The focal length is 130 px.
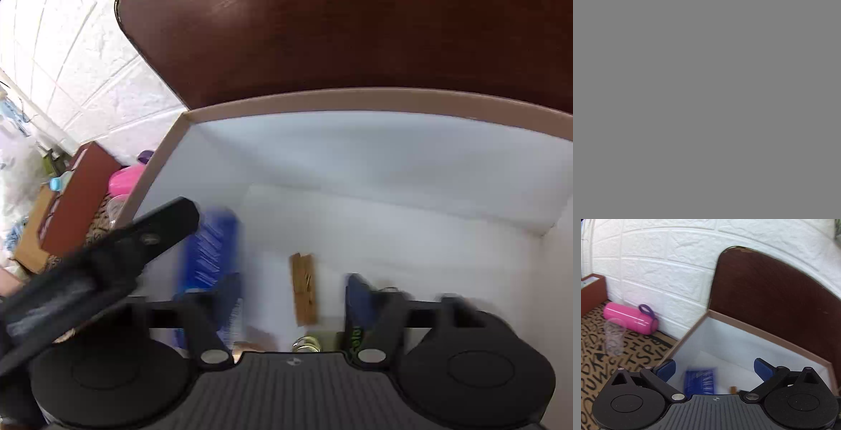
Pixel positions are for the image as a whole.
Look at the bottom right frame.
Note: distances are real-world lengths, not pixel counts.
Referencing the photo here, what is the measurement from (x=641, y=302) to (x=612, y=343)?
0.498ft

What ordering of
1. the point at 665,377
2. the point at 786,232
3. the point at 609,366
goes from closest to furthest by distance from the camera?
1. the point at 665,377
2. the point at 786,232
3. the point at 609,366

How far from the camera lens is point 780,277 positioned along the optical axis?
0.17 m

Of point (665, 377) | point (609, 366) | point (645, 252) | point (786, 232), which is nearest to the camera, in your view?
point (665, 377)

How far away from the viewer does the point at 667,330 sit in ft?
1.17

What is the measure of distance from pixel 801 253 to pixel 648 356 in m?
0.38

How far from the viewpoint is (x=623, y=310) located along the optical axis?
30.8 centimetres

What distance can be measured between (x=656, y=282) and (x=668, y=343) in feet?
0.53

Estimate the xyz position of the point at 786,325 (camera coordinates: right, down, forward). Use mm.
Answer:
(137, 0, 202)

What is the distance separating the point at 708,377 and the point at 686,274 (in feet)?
0.70

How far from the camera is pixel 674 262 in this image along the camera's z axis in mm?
239

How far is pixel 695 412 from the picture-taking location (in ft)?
0.15

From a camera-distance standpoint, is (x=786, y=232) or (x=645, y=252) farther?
(x=645, y=252)

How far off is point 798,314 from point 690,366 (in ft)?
0.79

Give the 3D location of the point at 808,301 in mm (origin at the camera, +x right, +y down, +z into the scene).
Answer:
(164, -42, 165)

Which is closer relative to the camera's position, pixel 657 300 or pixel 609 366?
pixel 609 366

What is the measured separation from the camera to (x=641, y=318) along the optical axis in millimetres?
302

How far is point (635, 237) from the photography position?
0.23m

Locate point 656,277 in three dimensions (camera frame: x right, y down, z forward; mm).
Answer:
(-134, -115, 275)

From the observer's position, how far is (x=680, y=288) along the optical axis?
0.27 m

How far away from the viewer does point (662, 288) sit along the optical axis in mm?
284

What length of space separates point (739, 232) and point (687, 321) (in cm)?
23.1

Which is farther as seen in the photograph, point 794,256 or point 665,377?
point 794,256
